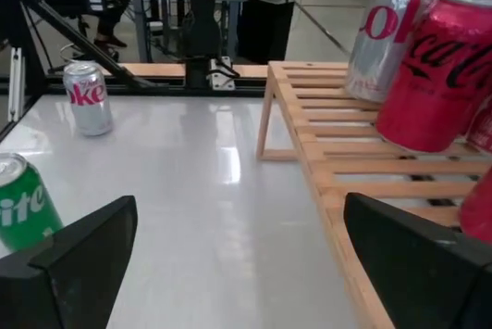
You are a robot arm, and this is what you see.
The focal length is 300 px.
Would it be wrong to say the red can located at [460, 47] is in the right half of the picture? Format: JSON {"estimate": "no"}
If you packed items into a bag while scanning the picture left to right, would the green can located at [7, 193] go in after the red can located at [460, 47]? Format: JSON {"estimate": "no"}
